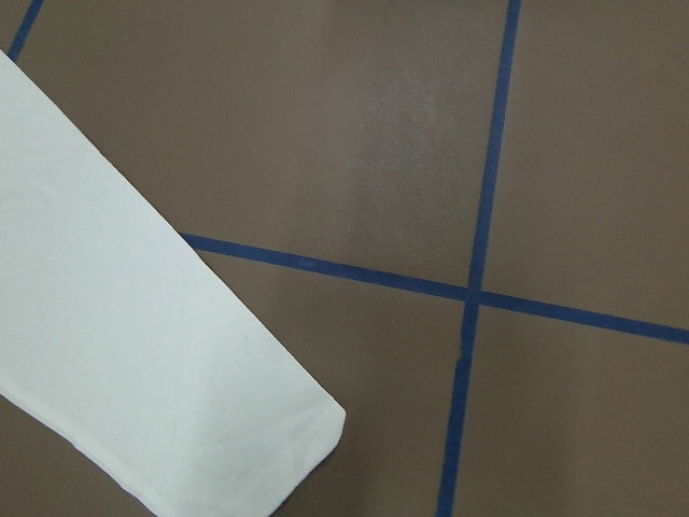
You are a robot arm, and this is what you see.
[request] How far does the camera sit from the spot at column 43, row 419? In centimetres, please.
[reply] roughly 33.2 cm
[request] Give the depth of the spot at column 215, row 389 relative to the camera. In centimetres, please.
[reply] roughly 33.5 cm
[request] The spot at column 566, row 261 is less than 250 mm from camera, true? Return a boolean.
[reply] false
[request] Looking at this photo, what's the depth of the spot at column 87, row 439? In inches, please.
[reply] roughly 12.9 in
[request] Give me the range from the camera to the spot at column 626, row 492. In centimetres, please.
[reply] roughly 31.4 cm
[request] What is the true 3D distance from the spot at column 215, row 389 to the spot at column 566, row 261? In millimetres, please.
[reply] roughly 260 mm
